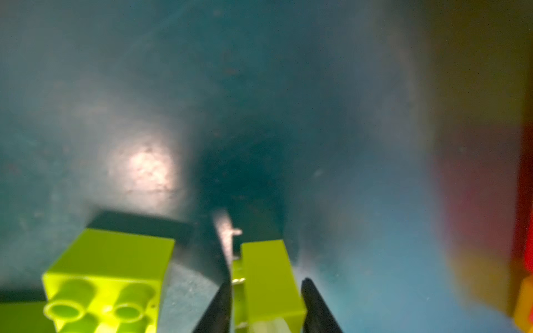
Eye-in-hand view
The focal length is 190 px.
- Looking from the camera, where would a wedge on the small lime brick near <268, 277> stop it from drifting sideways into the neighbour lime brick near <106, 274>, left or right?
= left
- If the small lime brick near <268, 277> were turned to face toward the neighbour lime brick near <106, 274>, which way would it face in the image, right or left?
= left
